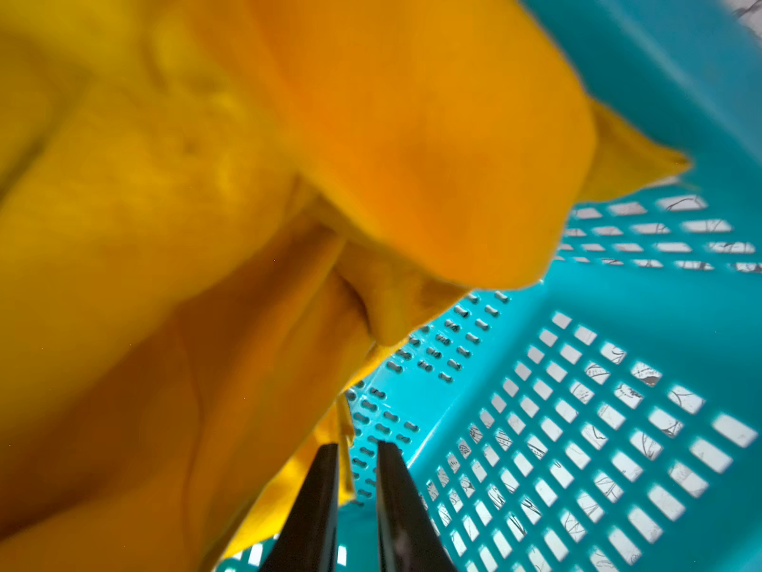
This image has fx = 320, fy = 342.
Sideways distance, fingertips to the teal basket located at (598, 412), in centimetres?

right: 10.3

Looking down the gripper's axis, how far ahead of the tips is the teal basket located at (598, 412), in centimetres? Digits only.

3.8

